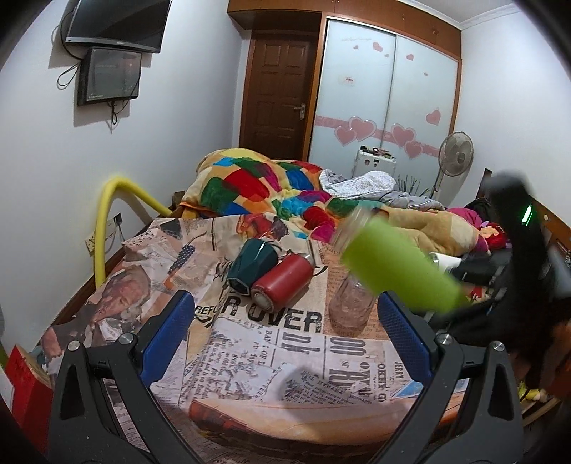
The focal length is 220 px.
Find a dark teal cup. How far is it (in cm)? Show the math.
Pixel: (250, 268)
Edge pixels: (231, 287), (270, 242)
Apparent span = sqrt((270 - 231)^2 + (287 - 242)^2) = 60 px
Actual span: about 10.5 cm
Depth = focal length * actual span / apparent span = 220 * 10.5 / 60 = 38.5 cm
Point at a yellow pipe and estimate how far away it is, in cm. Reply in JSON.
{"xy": [104, 228], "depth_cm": 86.1}
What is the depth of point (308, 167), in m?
1.157
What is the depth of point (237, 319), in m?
0.328
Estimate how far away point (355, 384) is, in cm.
24.1
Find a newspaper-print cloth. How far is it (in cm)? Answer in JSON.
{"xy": [271, 364], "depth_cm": 26.6}
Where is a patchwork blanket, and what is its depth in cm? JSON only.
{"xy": [271, 189], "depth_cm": 86.6}
